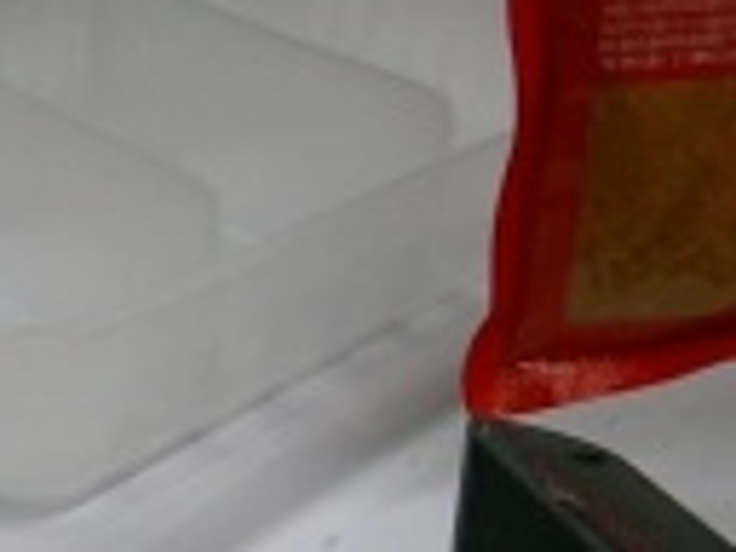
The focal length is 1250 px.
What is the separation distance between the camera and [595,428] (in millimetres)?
316

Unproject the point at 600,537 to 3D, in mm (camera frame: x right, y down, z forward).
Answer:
(15, 17, 87)

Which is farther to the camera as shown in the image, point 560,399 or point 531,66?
point 560,399

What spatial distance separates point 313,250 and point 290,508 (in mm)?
56

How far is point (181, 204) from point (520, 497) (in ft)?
0.578

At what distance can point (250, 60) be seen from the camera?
1.123 feet

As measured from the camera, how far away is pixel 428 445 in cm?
30.0

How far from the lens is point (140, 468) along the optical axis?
273 mm

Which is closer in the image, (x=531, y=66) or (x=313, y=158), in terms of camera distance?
(x=531, y=66)

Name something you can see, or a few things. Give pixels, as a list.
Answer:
- clear tray (37, 123)

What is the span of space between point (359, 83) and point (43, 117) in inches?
3.21

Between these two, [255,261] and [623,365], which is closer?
[255,261]

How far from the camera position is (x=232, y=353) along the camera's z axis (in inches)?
10.92

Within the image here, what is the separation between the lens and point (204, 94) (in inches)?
14.09

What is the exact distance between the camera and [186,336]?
257 millimetres

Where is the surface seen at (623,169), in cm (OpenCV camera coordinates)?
(4.7, -1.9, 26.4)

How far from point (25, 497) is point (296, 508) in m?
0.059

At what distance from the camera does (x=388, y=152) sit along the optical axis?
1.067ft
